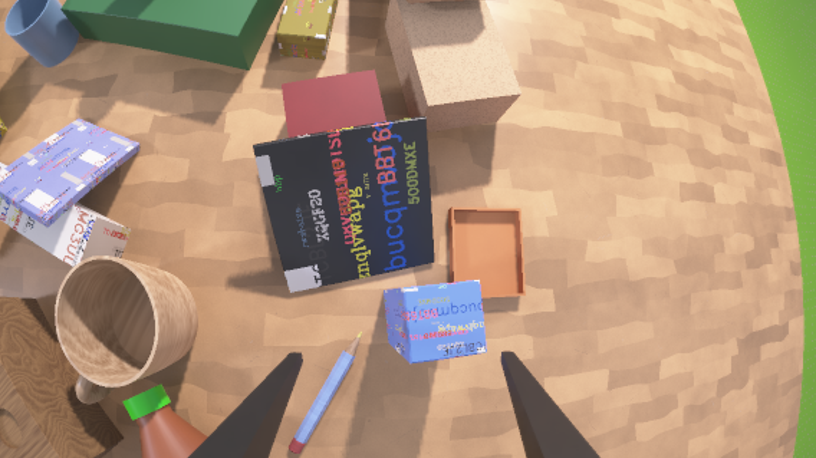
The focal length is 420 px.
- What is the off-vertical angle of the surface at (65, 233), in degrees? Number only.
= 90
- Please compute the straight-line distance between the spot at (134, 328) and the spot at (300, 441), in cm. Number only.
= 14
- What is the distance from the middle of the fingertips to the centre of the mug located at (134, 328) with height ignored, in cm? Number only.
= 16
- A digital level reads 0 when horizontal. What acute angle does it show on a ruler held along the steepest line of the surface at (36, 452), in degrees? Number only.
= 0
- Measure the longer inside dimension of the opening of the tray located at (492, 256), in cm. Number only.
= 6
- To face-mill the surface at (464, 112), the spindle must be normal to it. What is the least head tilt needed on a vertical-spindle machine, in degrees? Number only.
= 90
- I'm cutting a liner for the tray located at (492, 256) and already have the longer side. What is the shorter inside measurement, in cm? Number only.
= 5
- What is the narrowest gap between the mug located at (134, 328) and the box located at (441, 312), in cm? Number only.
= 13
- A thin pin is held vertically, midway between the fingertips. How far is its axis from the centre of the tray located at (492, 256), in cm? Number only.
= 10
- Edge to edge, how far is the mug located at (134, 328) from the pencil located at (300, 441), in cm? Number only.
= 9
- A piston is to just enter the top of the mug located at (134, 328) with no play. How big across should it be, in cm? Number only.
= 7
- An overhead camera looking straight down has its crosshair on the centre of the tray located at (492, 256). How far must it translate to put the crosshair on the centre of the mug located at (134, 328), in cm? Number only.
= 24
